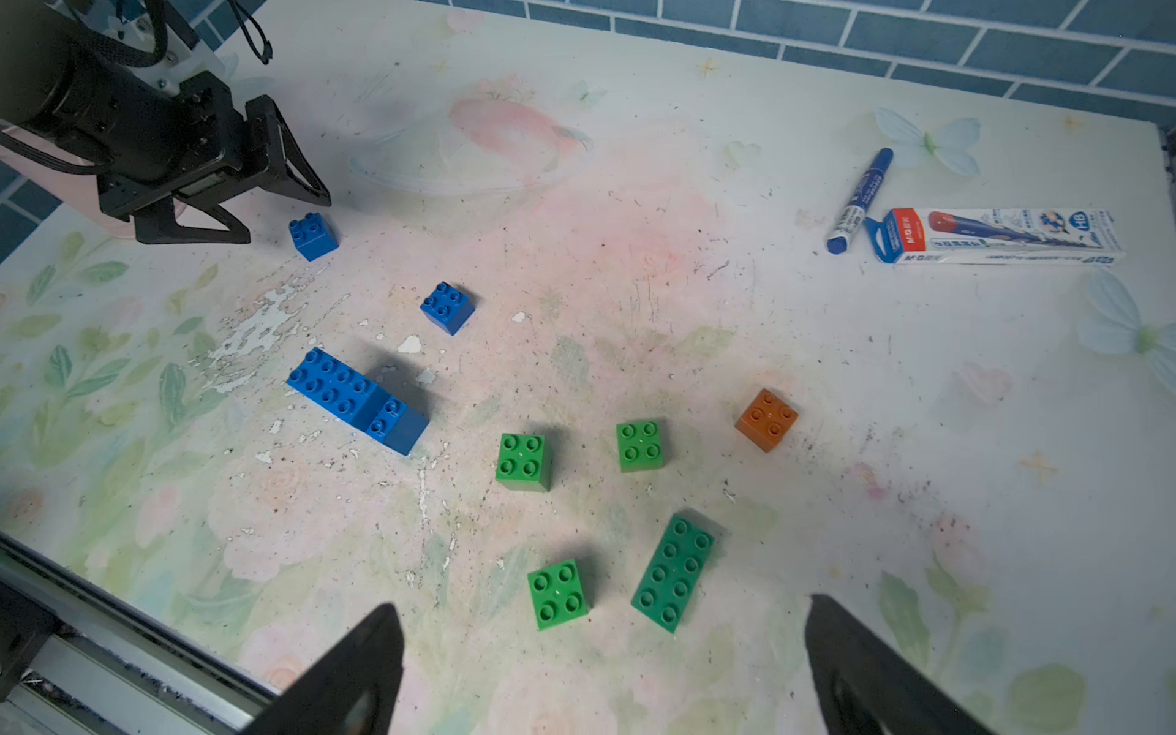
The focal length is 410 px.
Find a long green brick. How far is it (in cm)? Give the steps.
Location: (675, 572)
Edge pixels: (650, 562), (696, 584)
Size in pixels = √((696 - 650)² + (584 - 562)²) = 51 px
True size ≈ 3.2 cm
Depth = focal length · true size / size in pixels = 410 · 3.2 / 51 = 25.7 cm
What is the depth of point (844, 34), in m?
0.46
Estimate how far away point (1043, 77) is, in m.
0.41
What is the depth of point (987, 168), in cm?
40.8
